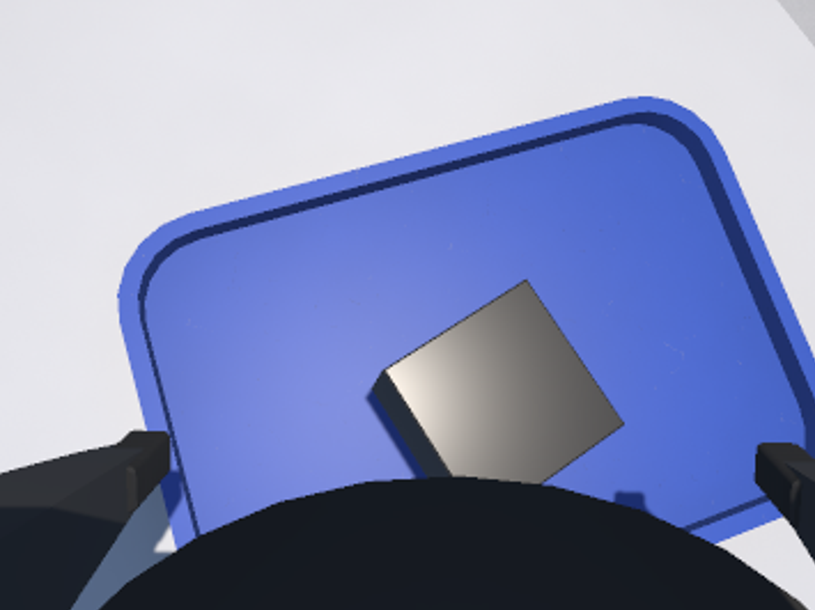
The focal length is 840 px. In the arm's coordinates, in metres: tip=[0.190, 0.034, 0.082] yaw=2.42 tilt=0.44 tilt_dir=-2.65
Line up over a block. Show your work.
Block: at (497, 395)
Spot straight below the gripper: (410, 464)
Offset right in the image ≈ 0.014 m
Offset up in the image ≈ 0.014 m
Image right, in the arm's axes = (cos(yaw), sin(yaw)) = (cos(2.42), sin(2.42)) = (-0.751, 0.661)
Image up, in the arm's axes = (-sin(yaw), cos(yaw)) = (-0.661, -0.751)
Move = offset right · image right + offset up · image up = 0.014 · (-0.751, 0.661) + 0.014 · (-0.661, -0.751) = (-0.020, -0.001) m
New position = tip + move = (0.190, 0.034) + (-0.020, -0.001) = (0.170, 0.033) m
Length of the move = √((-0.020)² + (-0.001)²) = 0.02002 m
Lined up to begin with (within 0.02 m)? 0.02002 ≥ 0.02, so no
